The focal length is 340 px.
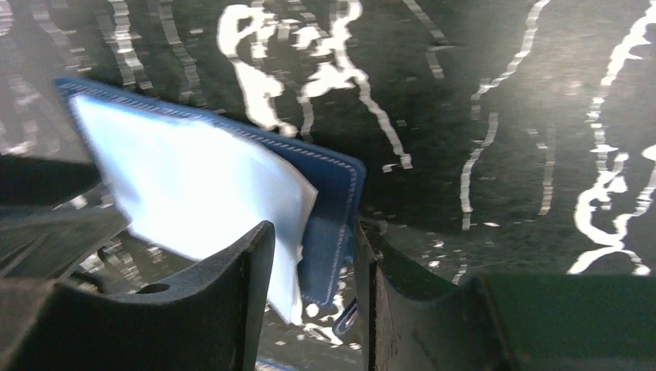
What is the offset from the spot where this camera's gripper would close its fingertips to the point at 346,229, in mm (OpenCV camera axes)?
(16, 2, 14)

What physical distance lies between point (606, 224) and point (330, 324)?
6.52 inches

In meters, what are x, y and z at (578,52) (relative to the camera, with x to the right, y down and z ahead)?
(0.073, -0.040, 0.097)

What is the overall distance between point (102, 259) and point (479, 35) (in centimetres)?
32.1

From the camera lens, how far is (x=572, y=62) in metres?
0.099

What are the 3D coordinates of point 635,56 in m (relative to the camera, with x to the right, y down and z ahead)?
(0.086, -0.037, 0.094)

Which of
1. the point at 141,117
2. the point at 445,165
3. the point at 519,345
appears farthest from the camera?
the point at 141,117

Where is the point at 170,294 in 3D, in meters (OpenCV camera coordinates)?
(-0.031, 0.021, 0.065)

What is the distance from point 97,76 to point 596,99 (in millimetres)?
208

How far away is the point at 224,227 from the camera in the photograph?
0.184 meters

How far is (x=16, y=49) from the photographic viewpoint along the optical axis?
0.171m

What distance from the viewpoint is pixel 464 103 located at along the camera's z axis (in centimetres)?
11.6

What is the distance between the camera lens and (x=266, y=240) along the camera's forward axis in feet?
0.424

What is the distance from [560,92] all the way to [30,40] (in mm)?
232

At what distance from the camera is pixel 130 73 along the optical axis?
156 mm

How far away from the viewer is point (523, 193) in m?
0.128

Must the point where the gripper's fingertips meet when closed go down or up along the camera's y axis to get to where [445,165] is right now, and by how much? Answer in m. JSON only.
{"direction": "up", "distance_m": 0.027}

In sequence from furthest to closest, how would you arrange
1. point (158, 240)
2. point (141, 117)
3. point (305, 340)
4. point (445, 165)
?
1. point (305, 340)
2. point (158, 240)
3. point (141, 117)
4. point (445, 165)

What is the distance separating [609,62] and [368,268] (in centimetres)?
9.2

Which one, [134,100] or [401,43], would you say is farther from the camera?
[134,100]

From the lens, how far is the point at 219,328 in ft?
0.235

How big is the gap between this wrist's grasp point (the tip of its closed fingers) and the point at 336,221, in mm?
17

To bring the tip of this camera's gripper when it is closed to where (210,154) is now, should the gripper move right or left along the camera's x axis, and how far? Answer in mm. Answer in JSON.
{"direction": "left", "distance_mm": 48}

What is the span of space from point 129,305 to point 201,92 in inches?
4.95

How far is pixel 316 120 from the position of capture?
0.455 ft

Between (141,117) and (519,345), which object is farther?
(141,117)

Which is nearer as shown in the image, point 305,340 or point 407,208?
point 407,208
